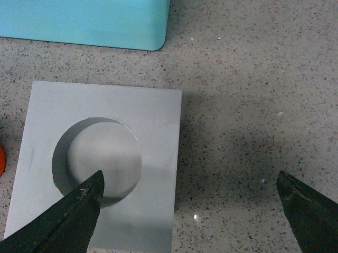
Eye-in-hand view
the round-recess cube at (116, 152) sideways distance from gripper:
Left by 3.9 cm.
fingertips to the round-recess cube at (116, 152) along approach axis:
2.4 cm.
